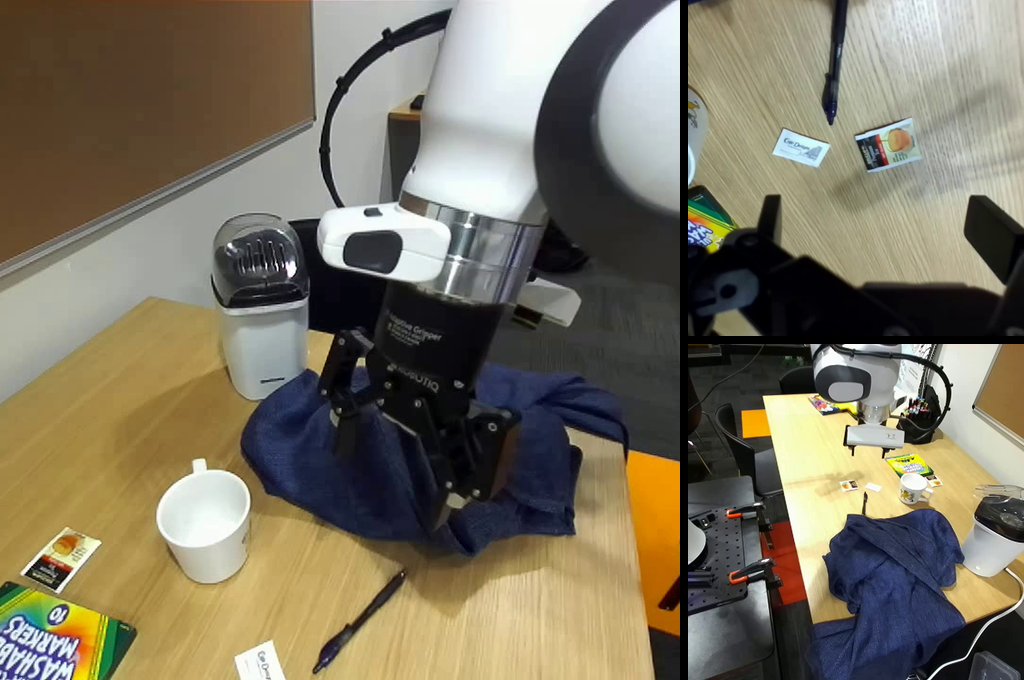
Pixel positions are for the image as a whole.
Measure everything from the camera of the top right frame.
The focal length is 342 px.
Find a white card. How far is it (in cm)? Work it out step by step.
Pixel: (800, 147)
Edges: (777, 140), (824, 157)
Apparent size = √((824 − 777)² + (157 − 140)²) = 50 px
Physical size ≈ 5.8 cm
Depth = focal length × physical size ÷ apparent size = 342 × 5.8 ÷ 50 = 39.7 cm
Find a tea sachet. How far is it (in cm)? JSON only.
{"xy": [888, 146], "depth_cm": 39.2}
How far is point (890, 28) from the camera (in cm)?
32.0
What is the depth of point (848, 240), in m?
0.492
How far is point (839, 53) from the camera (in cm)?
33.1
